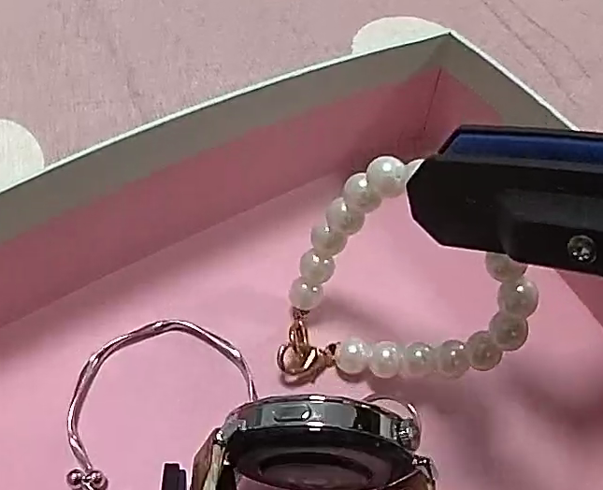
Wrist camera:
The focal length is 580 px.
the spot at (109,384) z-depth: 14.2 cm
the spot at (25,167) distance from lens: 18.7 cm
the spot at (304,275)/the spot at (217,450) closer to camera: The spot at (217,450)
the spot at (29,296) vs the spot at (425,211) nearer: The spot at (425,211)
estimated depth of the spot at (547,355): 16.4 cm
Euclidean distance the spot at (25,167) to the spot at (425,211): 14.3 cm
